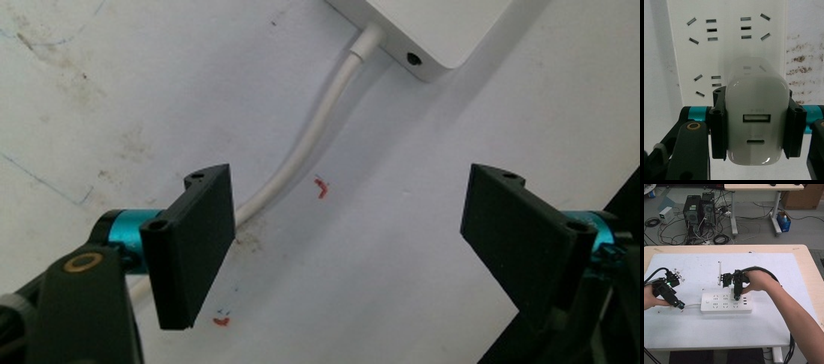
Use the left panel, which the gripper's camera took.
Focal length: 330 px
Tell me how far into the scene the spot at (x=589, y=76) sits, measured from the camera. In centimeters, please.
About 19.0 centimeters.
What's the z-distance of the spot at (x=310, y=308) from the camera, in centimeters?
About 18.7 centimeters.
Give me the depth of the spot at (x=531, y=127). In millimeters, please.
About 190 millimeters.
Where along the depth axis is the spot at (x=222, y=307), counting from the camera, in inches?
About 7.2 inches.
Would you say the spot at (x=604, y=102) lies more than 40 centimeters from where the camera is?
No.
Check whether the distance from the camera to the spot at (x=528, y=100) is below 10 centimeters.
No.
